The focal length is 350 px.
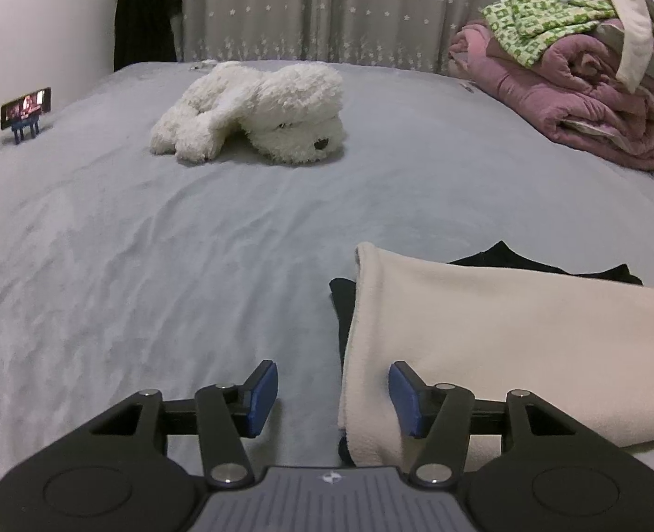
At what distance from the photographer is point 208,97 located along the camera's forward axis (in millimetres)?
436

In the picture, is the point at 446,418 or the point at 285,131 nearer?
the point at 446,418

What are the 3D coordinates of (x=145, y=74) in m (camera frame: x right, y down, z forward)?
(-0.704, -0.753, 1.067)

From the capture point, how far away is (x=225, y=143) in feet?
1.404

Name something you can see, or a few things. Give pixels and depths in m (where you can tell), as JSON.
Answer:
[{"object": "white plush dog", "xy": [258, 109], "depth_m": 0.359}, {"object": "folded cream garment", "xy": [515, 338], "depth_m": 0.179}, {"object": "black garment", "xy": [342, 305], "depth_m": 0.225}, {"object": "grey bed", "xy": [164, 268], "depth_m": 0.244}, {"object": "small stand", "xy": [25, 128]}]

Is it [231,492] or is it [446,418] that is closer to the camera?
[231,492]

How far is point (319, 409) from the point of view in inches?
6.65

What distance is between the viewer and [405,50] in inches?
75.67

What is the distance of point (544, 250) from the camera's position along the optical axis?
0.299m

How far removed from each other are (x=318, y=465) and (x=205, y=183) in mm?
299

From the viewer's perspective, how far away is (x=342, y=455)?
149 mm

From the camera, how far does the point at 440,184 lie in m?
0.383

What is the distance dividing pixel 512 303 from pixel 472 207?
175mm

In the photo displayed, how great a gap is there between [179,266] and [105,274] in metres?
0.064

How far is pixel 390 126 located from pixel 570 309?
1.436 ft

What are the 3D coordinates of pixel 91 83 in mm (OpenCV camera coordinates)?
(-1412, -1126, 1521)

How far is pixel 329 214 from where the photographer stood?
1.030 ft

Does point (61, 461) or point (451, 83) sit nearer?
point (61, 461)
